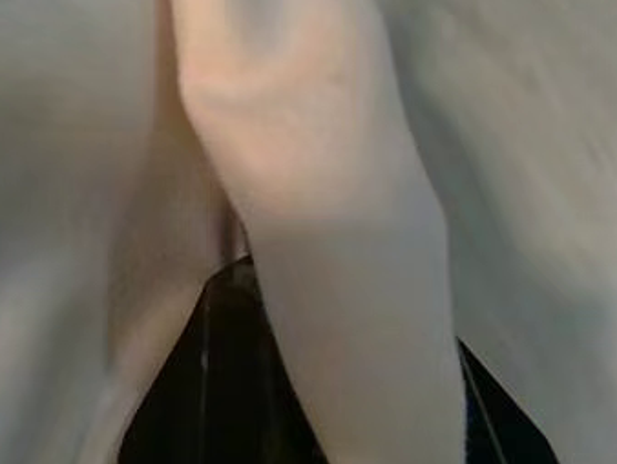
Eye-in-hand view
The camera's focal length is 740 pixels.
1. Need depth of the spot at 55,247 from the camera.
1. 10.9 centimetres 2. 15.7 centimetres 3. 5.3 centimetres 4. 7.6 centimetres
4
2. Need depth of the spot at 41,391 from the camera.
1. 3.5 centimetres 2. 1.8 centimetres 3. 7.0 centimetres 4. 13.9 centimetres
3
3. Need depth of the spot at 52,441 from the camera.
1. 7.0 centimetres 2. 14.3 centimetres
1
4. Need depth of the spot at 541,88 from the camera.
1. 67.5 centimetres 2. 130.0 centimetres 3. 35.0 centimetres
1
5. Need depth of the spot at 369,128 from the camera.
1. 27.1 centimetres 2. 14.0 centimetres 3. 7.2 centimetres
3
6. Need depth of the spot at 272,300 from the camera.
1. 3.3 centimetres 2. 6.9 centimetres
2
